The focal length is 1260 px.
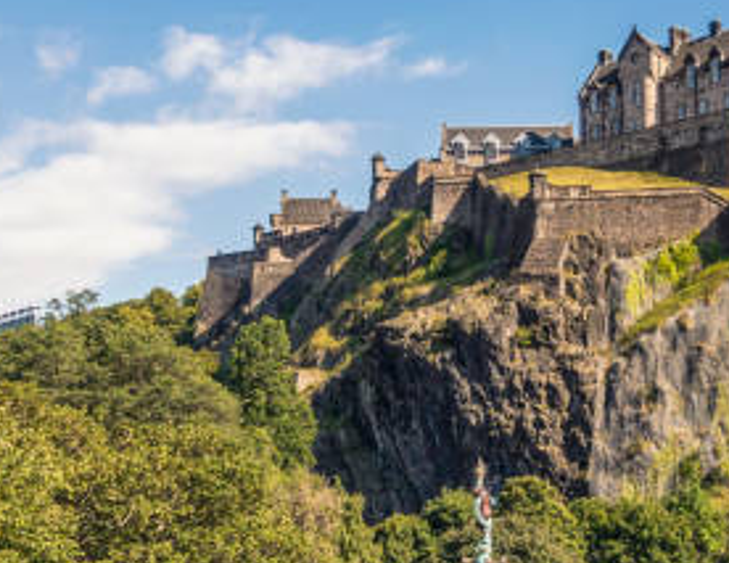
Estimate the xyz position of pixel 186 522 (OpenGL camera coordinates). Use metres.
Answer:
(-4.99, -6.73, -34.99)

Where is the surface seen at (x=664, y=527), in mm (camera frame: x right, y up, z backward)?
(15764, -12890, -64911)

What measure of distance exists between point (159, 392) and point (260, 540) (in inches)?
1464

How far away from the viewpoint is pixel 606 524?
65.9 metres

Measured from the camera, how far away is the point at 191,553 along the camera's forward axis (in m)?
34.1

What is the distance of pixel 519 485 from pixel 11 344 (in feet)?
99.6

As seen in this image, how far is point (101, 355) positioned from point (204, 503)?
42040 millimetres

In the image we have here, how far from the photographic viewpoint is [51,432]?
4100 centimetres

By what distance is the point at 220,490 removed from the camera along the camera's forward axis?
36.1 meters

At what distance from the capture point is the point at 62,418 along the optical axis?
42.9 m

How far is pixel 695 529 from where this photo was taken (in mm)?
66728

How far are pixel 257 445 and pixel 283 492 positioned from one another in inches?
595

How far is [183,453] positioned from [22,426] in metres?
5.11

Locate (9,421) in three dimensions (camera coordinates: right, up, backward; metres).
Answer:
(-9.72, -3.86, -34.72)

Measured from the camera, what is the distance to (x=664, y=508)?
69236 millimetres

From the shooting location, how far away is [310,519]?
2207 inches

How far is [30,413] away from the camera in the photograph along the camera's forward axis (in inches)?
1717

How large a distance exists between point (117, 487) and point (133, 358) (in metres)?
44.1
